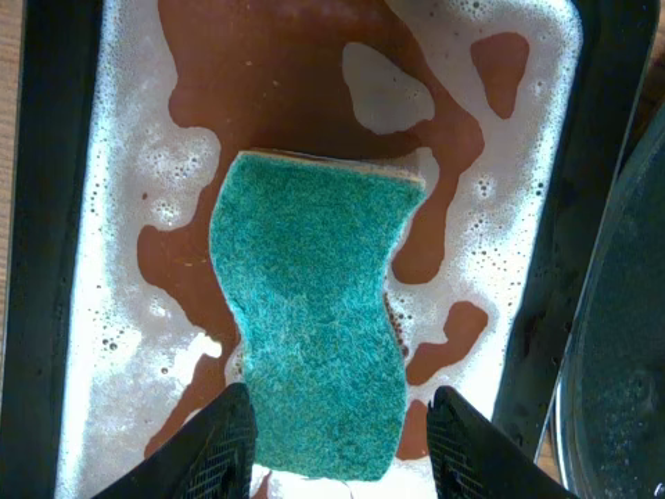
1. Calculate the distance from the green sponge near x=309, y=305 to the spot at x=345, y=427. Measure in mm. Just the number.
48
2. Calculate the distance from the small red-stained tray near x=60, y=208 to the spot at x=579, y=264. Measure in mm. Just the number.
196
3. Calculate the distance from the spot at x=218, y=433 to the spot at x=168, y=399. Measure in mm. Just the number.
127
4. Calculate the distance from the spot at x=565, y=326 to the spot at x=308, y=408. Measure in mm. Just the number.
102
5. How far does the camera sit from the small red-stained tray near x=60, y=208, in mm? Just the number.
168
6. Would the green sponge near x=309, y=305 be more than 340 millimeters from the camera in this shot?
no
7. Give me the depth of the spot at x=565, y=326. Measure in mm. Just the number.
169
